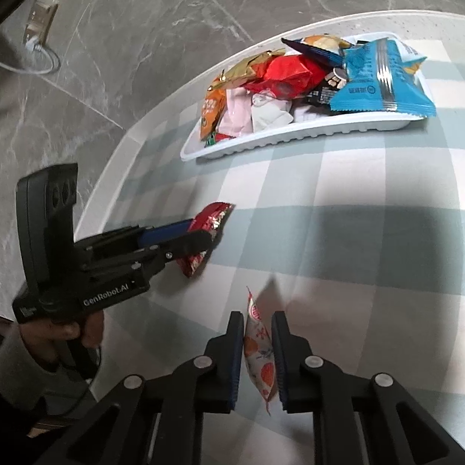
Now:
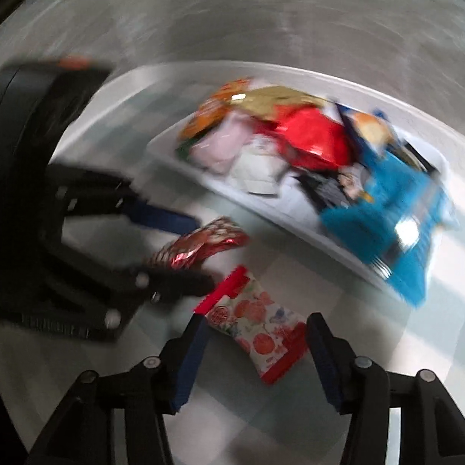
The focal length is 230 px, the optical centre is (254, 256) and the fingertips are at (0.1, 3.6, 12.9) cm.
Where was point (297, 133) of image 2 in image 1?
[278, 74]
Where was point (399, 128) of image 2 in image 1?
[347, 37]
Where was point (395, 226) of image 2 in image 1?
[375, 75]
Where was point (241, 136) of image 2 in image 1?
[244, 103]
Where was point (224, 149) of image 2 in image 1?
[239, 119]
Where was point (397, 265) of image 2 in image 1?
[395, 95]
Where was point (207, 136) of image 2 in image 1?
[221, 121]
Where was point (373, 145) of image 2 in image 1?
[331, 50]
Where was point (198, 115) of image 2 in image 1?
[204, 116]
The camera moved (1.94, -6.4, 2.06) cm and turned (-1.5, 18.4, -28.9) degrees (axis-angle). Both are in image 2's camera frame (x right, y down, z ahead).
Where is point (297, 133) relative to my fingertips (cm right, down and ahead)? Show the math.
In image 1: (278, 74)
Lens distortion: too large to triangulate
Estimated depth ≈ 14.9 cm
Right of the camera ≈ 3.1 cm
Down from the camera ≈ -9.0 cm
Offset = (right, down, depth) - fingertips = (3.1, -9.0, 14.9) - (0.1, 3.6, 12.9) = (3.0, -12.6, 2.0) cm
Between the fingers? no
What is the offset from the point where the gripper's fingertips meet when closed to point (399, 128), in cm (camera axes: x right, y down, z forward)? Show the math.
In image 1: (347, 37)
Lens distortion: too large to triangulate
Estimated depth ≈ 20.3 cm
Right of the camera ≈ 17.3 cm
Down from the camera ≈ -15.4 cm
Offset = (right, down, depth) - fingertips = (17.3, -15.4, 20.3) - (0.1, 3.6, 12.9) = (17.2, -19.0, 7.4) cm
Between the fingers? no
